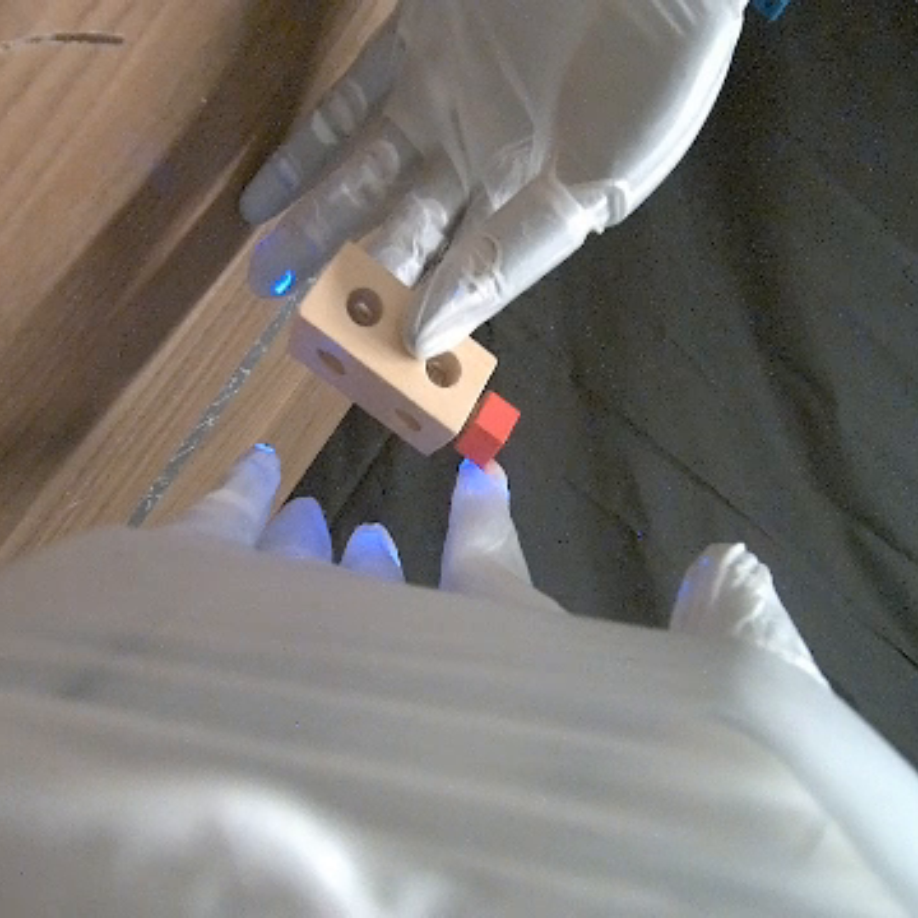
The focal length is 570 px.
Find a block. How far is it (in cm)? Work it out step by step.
Location: (414, 393)
Edges: (311, 290), (471, 417)
Apparent span = √((471 − 311)² + (417 − 290)²) = 204 px
Real span ≈ 6.2 cm
Depth = focal length × real span ÷ apparent span = 570 × 6.2 ÷ 204 = 17.3 cm
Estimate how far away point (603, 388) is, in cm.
64.2
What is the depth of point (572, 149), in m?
0.173
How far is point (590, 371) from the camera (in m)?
0.644
